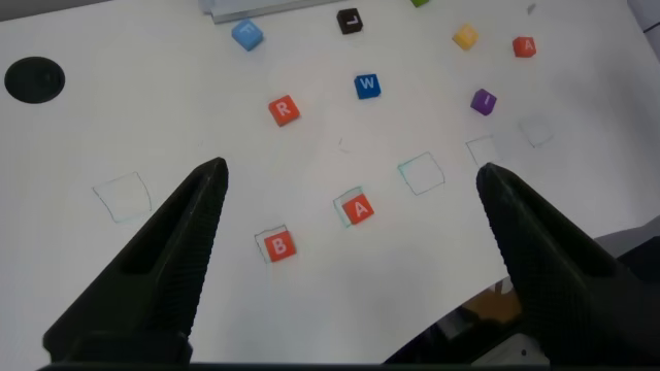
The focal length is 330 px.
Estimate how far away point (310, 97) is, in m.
0.46
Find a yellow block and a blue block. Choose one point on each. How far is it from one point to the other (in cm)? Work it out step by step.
Yellow block: at (466, 36), depth ≈ 52.6 cm
Blue block: at (245, 32), depth ≈ 43.8 cm
Difference across the image ≈ 33.2 cm
Depth difference = 52.6 - 43.8 = 8.8 cm
Total distance = √(difference across the image² + depth difference²) = √(33.2² + 8.8²) = 34.3 cm
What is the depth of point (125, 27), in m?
0.42
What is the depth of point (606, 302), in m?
0.07
